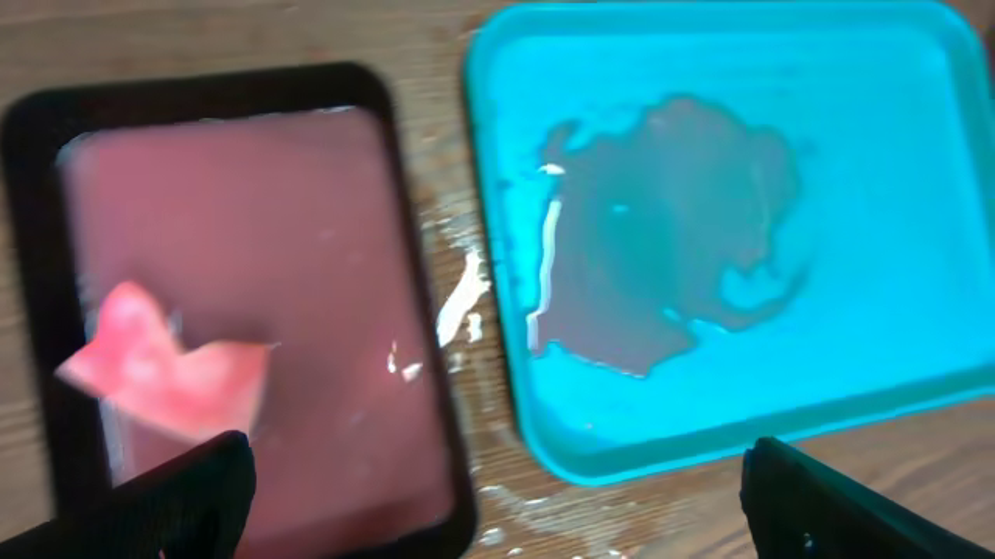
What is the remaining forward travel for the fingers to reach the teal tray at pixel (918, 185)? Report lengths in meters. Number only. 0.307
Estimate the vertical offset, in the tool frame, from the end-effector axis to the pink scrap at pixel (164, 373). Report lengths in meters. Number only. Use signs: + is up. -0.073
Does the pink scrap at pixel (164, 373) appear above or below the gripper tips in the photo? Above
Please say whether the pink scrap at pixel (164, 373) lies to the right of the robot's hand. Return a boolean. False
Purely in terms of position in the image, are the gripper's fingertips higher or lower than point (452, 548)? Higher
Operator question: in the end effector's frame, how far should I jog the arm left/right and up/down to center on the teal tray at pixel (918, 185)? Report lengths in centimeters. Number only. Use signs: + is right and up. 32.2, -3.1
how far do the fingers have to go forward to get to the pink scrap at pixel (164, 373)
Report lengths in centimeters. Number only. 12.4
